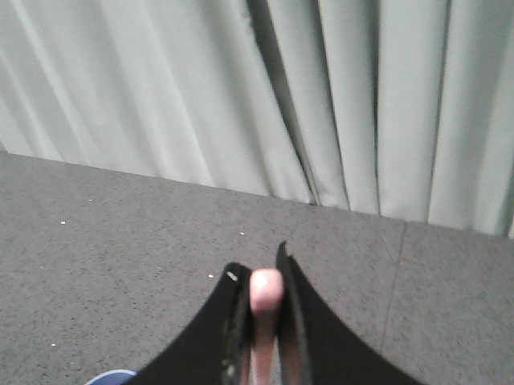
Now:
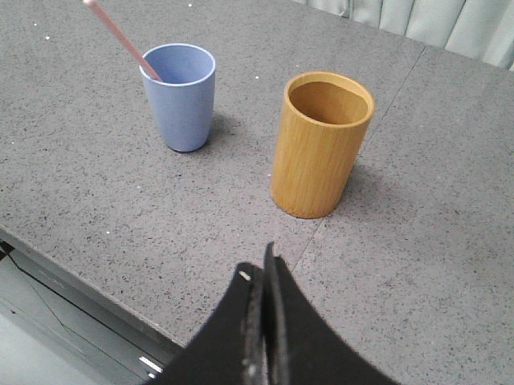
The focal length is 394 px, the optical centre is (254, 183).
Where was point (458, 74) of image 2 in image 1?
[451, 260]
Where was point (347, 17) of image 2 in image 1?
[315, 203]
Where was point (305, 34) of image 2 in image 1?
[273, 238]
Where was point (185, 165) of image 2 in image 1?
out of view
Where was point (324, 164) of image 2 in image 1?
out of view
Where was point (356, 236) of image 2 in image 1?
out of view
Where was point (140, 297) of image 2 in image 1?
out of view
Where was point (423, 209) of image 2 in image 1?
out of view
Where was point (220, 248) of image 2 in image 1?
out of view
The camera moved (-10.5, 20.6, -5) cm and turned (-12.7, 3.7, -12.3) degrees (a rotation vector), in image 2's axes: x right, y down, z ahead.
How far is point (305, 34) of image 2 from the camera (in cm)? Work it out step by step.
Same point in image 1: (273, 238)
Lens distortion: small
Corrected for the turn = (273, 238) rotated by (12.7, -3.7, 12.3) degrees = (245, 151)
Parallax in y = 151 − 34 = 117 px
Pixels from centre = 151 − 183 = -32 px
Depth = (focal length × move down − pixels from centre × move ahead) / parallax = (394 × 20.6 − (-32) × (-5)) / 117 = (8116.4 − 160) / 117 = 7956.4 / 117 = 68.0 cm
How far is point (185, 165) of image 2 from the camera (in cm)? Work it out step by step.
Same point in image 1: out of view, so can't triangulate
Estimated depth ≈ 46.4 cm
